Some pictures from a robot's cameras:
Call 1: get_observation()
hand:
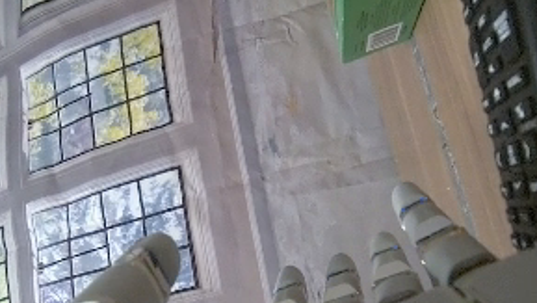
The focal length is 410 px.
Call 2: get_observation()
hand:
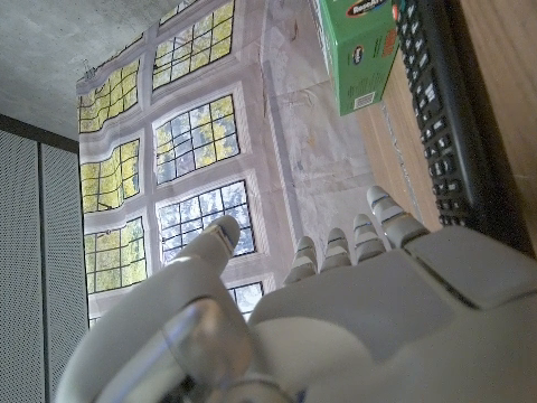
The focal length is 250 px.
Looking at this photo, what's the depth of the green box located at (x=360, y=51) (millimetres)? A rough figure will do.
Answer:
197 millimetres
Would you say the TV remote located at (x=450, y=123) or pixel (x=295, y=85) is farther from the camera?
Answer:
pixel (x=295, y=85)
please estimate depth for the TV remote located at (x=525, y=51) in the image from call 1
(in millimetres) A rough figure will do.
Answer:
126 millimetres
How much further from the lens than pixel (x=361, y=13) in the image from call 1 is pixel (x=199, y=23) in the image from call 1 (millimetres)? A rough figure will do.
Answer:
424 millimetres
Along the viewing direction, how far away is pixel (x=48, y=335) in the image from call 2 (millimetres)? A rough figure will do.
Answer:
1203 millimetres
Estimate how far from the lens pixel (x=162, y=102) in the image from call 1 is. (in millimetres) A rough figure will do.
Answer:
662 millimetres
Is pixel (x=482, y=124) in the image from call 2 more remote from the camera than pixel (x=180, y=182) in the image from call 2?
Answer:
nope
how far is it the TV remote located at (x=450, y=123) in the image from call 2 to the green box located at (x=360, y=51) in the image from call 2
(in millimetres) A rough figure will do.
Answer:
114 millimetres
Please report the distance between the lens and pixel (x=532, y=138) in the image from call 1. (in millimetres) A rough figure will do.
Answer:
125 millimetres
